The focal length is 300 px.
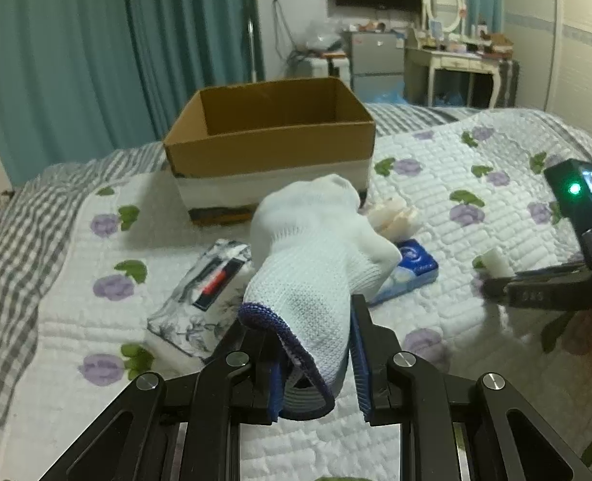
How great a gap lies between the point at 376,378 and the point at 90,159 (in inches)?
56.30

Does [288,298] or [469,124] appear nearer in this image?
[288,298]

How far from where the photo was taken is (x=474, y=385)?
6.4cm

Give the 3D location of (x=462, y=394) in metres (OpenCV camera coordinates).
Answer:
(0.043, 0.041, 0.061)

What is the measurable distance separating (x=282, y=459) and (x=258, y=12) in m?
2.276

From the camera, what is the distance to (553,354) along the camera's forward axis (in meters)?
0.167

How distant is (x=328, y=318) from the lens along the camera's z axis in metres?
0.092

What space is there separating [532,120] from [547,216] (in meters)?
0.211

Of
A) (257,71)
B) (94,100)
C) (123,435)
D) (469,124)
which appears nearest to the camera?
(123,435)

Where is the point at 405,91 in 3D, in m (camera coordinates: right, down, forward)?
(0.822, -1.129, 1.938)

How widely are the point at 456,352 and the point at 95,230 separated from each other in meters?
0.416

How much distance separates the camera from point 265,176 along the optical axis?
0.296 meters

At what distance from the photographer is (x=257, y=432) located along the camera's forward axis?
0.562ft

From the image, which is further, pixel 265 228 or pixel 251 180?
pixel 251 180

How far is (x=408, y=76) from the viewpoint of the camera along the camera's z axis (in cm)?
190.6

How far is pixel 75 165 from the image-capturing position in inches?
20.69

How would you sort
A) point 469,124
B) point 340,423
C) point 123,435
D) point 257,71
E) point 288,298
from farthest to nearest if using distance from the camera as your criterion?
point 257,71, point 469,124, point 340,423, point 288,298, point 123,435

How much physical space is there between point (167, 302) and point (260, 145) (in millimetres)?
165

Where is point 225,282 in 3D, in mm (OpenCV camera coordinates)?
(-50, 30, 205)

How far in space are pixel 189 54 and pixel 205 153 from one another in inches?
79.94

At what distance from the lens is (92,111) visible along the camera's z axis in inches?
41.93

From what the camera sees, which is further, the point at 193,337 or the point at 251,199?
the point at 251,199

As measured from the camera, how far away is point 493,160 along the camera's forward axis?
0.382m
